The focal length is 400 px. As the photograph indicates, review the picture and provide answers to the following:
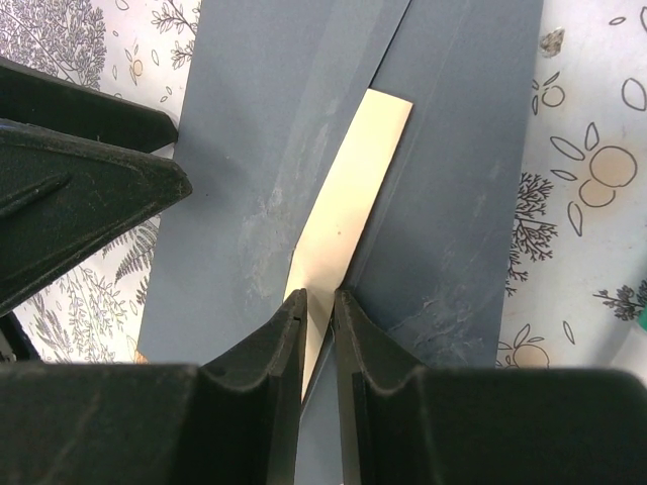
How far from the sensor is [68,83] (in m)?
0.16

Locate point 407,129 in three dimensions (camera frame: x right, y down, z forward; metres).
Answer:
(0.028, -0.039, 0.131)

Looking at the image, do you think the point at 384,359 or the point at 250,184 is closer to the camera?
the point at 384,359

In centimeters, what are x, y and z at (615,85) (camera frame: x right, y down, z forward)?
(7.5, -4.1, 10.1)

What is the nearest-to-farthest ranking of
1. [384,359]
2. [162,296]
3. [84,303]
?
[384,359] → [162,296] → [84,303]

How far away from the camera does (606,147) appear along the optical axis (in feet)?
0.34

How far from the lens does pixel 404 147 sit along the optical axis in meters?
0.13

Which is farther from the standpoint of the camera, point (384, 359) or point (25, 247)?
point (25, 247)

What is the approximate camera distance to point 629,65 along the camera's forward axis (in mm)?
99

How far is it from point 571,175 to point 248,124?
11.9 cm

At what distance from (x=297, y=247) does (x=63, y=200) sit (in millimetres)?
81

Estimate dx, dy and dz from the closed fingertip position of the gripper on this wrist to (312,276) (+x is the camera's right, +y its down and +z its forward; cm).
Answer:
(-0.3, -0.7, 1.0)

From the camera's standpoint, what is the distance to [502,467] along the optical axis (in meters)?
0.03

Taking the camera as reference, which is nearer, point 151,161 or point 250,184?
point 151,161

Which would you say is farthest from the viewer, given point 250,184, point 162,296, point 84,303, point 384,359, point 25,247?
point 84,303

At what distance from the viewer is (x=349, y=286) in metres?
0.15

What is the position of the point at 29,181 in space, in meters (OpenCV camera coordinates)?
(-0.084, -0.019, 0.112)

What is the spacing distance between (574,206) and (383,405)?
9.5 centimetres

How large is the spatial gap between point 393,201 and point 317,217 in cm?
3.1

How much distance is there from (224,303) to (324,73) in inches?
4.40

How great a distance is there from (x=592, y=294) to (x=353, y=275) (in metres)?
0.08

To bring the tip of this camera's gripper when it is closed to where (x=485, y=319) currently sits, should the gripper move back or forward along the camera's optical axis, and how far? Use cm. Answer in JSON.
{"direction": "back", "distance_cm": 2.2}

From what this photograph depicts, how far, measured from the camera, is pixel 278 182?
0.16 m

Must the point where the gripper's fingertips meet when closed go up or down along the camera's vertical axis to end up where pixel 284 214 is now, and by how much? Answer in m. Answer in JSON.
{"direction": "up", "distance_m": 0.032}

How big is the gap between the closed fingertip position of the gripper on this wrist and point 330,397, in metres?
0.05

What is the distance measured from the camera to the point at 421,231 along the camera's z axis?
5.28 inches

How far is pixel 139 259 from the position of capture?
0.715ft
